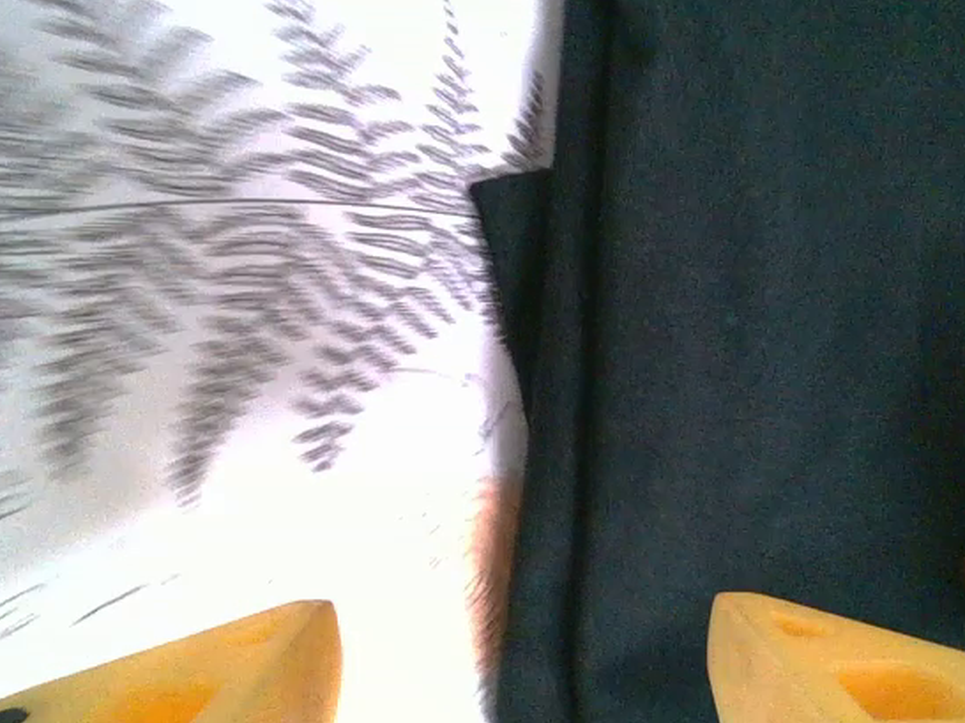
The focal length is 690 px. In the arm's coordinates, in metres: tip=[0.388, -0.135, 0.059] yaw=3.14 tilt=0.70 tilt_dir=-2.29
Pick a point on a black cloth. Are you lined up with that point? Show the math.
Black cloth: pixel (790, 303)
Going straight down, the gripper lands at: (412, 564)
Offset right in the image ≈ 0.087 m
Offset up in the image ≈ 0.054 m
Image right, in the arm's axes = (cos(yaw), sin(yaw)) = (cos(3.14), sin(3.14)) = (-1.000, 0.002)
Image up, in the arm's axes = (-sin(yaw), cos(yaw)) = (-0.002, -1.000)
Move = offset right × image right + offset up × image up = 0.087 × (-1.000, 0.002) + 0.054 × (-0.002, -1.000) = (-0.087, -0.054) m
New position = tip + move = (0.388, -0.135) + (-0.087, -0.054) = (0.301, -0.189) m
Length of the move = √((-0.087)² + (-0.054)²) = 0.102 m
Lined up (within 0.02 m)? 0.102 ≥ 0.02, so no
